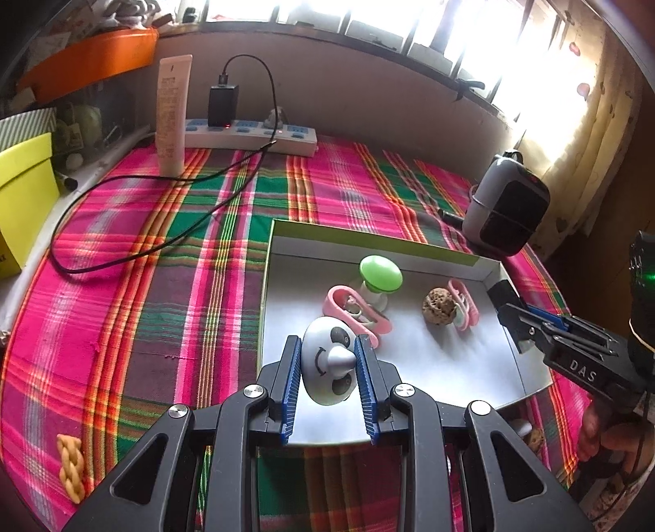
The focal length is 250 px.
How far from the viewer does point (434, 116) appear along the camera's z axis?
1.504ft

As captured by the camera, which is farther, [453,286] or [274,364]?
[453,286]

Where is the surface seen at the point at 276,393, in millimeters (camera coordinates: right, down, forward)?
(-17, 39, 78)

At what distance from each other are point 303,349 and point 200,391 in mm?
71

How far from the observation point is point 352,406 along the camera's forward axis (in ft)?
0.46

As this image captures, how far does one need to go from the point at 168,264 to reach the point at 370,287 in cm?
15.4

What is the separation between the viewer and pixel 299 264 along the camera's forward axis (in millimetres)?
201

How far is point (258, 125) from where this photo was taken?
1.108 ft

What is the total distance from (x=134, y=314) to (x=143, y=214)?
0.375ft

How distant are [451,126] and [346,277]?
0.54 metres

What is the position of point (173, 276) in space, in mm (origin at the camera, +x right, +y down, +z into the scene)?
(-115, -1, 165)

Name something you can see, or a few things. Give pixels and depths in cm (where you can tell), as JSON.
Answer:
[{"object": "white tube", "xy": [174, 114], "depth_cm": 18.8}, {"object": "green-capped mushroom toy", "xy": [380, 273], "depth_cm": 17.4}, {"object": "twisted biscuit", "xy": [70, 467]}, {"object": "power strip", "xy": [249, 136], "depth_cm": 30.7}, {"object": "shallow white box", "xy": [380, 242], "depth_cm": 20.0}, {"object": "walnut", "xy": [440, 307], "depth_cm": 18.0}]

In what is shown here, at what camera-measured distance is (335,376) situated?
10.9 centimetres

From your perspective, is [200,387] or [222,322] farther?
[222,322]

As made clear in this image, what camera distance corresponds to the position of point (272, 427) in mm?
68

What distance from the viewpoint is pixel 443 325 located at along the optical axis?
7.56 inches

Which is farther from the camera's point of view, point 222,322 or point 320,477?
point 222,322

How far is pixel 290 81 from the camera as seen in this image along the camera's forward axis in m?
0.37
